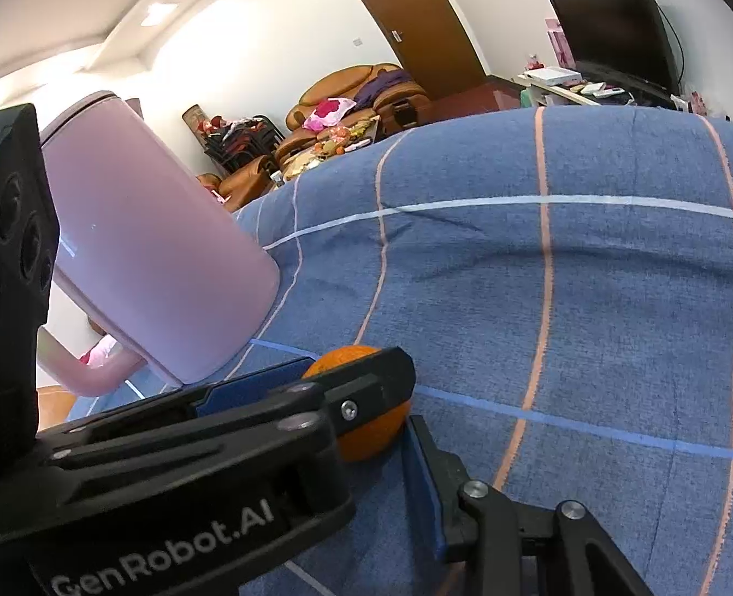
- orange (x, y): [372, 437]
- shallower of the spot at [436, 516] and the spot at [307, 80]: spot at [436, 516]
